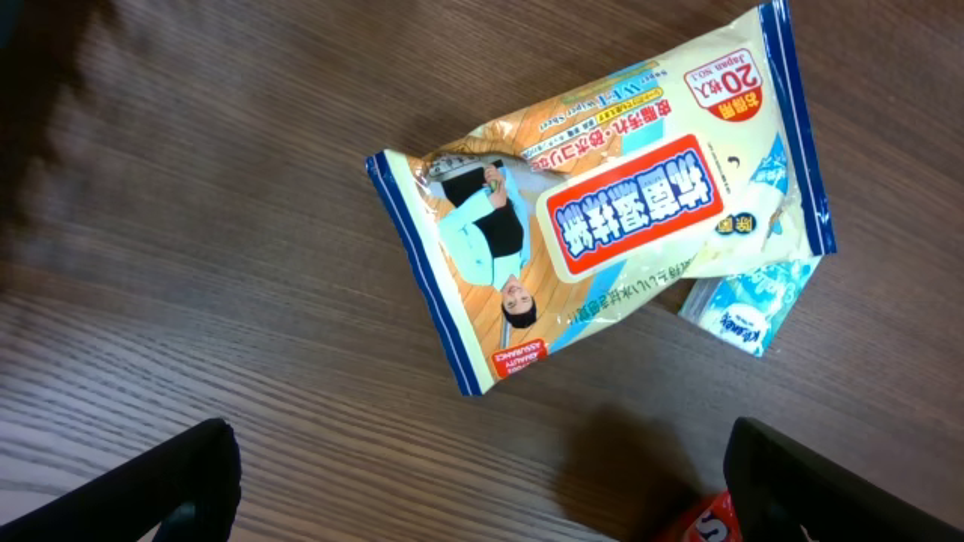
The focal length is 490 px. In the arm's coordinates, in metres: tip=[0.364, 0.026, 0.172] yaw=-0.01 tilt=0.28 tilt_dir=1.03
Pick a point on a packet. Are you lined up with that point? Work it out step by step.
Packet: pixel (637, 185)
Where the gripper would land: (436, 277)
Gap right in the picture: about 0.100 m
Gap up in the picture: about 0.044 m
Picture right, in the arm's axes = (cos(yaw), sin(yaw)) = (cos(-0.01), sin(-0.01)) = (1.000, -0.010)
Picture up, in the arm's axes = (-sin(yaw), cos(yaw)) = (0.010, 1.000)
Move = gap right * picture right + gap up * picture up = 0.100 * (1.000, -0.010) + 0.044 * (0.010, 1.000) = (0.100, 0.043) m
Target = tip + move = (0.364, 0.026) + (0.100, 0.043) = (0.464, 0.069) m
Length of the move = sqrt(0.100^2 + 0.043^2) = 0.109 m
Lined up (within 0.02 m)? 0.109 >= 0.02, so no
